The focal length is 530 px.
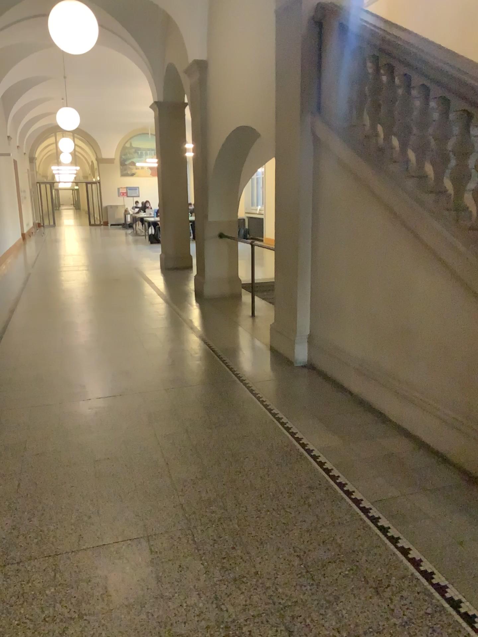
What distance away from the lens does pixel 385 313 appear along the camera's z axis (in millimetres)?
3582

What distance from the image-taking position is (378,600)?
6.61 feet

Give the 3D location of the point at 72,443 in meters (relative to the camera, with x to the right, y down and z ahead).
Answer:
(-1.04, 0.83, 3.31)

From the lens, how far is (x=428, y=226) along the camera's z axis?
3.06 metres

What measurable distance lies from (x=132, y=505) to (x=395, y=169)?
8.58 ft

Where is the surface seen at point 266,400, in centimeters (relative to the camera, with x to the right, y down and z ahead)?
(21, 66, 393)

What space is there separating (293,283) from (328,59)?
5.97 feet

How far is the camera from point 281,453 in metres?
3.15

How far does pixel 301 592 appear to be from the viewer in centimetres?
206

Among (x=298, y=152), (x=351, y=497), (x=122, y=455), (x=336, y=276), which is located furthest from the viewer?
(x=298, y=152)

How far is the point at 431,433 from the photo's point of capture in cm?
315

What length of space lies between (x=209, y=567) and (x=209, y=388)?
2057 mm

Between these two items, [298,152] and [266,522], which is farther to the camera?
[298,152]

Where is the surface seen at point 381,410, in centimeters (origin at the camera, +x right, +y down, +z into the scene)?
(99, 69, 366)

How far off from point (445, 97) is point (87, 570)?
3.04 m

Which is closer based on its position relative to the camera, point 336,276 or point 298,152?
point 336,276

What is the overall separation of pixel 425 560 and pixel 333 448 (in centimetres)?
102

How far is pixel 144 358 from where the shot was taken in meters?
4.91

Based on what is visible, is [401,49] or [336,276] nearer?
[401,49]

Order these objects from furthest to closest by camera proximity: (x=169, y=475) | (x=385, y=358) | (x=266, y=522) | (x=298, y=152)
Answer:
1. (x=298, y=152)
2. (x=385, y=358)
3. (x=169, y=475)
4. (x=266, y=522)

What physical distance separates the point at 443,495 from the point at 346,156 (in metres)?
2.41

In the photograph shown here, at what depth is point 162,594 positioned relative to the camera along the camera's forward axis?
205 cm

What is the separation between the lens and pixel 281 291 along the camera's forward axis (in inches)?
193
